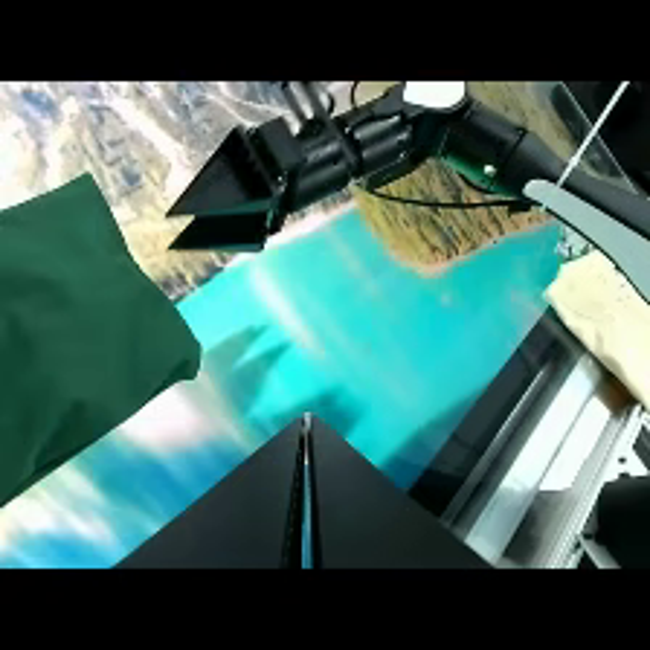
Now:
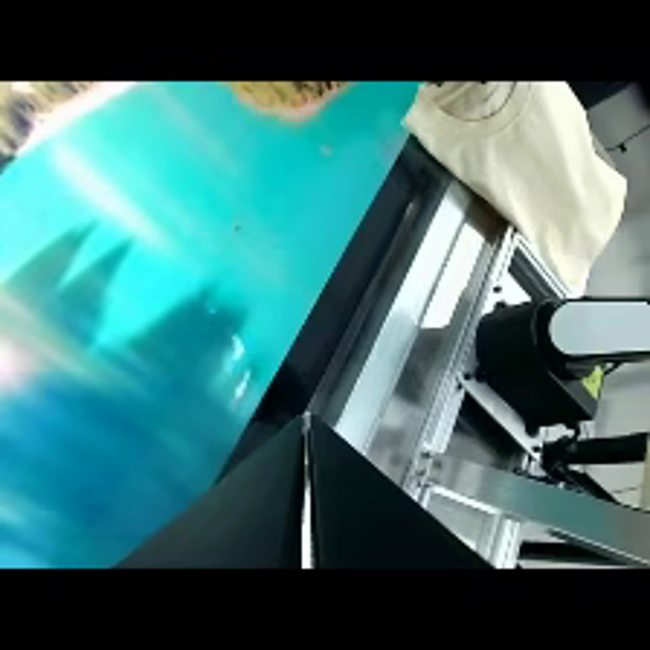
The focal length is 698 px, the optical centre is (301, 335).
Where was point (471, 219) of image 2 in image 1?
[600, 393]
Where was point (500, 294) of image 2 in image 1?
[624, 465]
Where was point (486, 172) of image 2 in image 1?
[619, 351]
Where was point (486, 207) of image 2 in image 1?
[616, 384]
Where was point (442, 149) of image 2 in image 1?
[578, 323]
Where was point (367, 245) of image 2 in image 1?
[498, 396]
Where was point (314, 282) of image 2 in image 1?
[447, 420]
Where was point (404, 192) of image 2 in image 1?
[537, 358]
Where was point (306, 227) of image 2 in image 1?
[445, 370]
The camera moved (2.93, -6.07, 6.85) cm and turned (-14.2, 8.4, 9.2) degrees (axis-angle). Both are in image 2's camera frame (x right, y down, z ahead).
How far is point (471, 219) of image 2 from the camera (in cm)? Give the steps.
In image 1: (600, 393)
Lens distortion: small
With the camera's turn undone = (600, 393) rotated by (14.2, -8.4, -9.2) degrees = (481, 181)
Disparity in y = 181 − 219 = -38 px
Pixels from centre = 181 − 335 = -154 px
Depth = (focal length × move down − pixels from centre × move ahead) ÷ disparity = (698 × (-6.07) − (-154) × 6.85) ÷ (-38) = (-4236.86 − (-1054.9)) ÷ (-38) = -3181.96 ÷ (-38) = 83.7 cm
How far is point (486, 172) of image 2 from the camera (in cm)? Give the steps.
In image 1: (619, 351)
Lens distortion: small
With the camera's turn undone = (619, 351) rotated by (14.2, -8.4, -9.2) degrees = (495, 137)
Disparity in y = 137 − 172 = -35 px
Pixels from centre = 137 − 335 = -198 px
Depth = (focal length × move down − pixels from centre × move ahead) ÷ disparity = (698 × (-6.07) − (-198) × 6.85) ÷ (-35) = (-4236.86 − (-1356.3)) ÷ (-35) = -2880.56 ÷ (-35) = 82.3 cm
